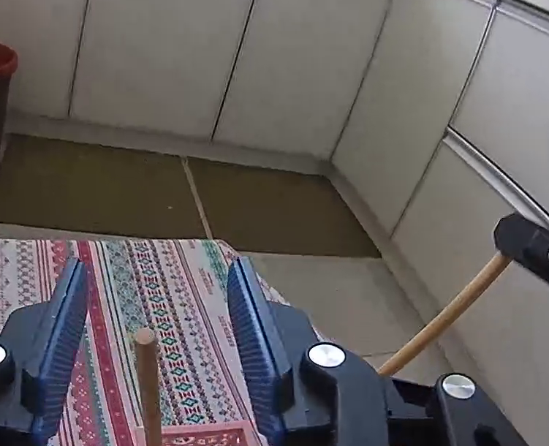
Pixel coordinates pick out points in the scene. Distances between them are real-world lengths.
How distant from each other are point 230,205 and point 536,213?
0.754 metres

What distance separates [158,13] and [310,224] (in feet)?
2.233

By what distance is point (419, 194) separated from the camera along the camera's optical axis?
106.9 cm

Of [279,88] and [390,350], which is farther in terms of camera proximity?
[279,88]

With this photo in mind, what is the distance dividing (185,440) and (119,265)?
25.8cm

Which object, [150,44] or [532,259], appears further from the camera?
[150,44]

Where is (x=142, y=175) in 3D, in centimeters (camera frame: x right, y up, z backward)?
(-34.4, 12.4, -114.3)

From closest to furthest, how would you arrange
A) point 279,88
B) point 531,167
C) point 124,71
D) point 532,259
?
point 532,259
point 531,167
point 124,71
point 279,88

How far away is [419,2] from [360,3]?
170mm

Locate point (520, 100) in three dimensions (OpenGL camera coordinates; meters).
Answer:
(0.517, 0.220, -0.801)

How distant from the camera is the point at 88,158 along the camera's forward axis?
1109mm

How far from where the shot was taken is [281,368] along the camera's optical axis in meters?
0.086

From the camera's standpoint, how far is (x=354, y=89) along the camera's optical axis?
1.296 meters

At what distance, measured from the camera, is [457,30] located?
37.23 inches

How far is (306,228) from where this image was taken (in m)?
1.219

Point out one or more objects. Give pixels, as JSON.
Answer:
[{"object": "wooden chopstick", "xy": [148, 414]}]

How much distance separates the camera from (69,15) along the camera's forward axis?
2.924 ft

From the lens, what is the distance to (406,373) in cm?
90.8
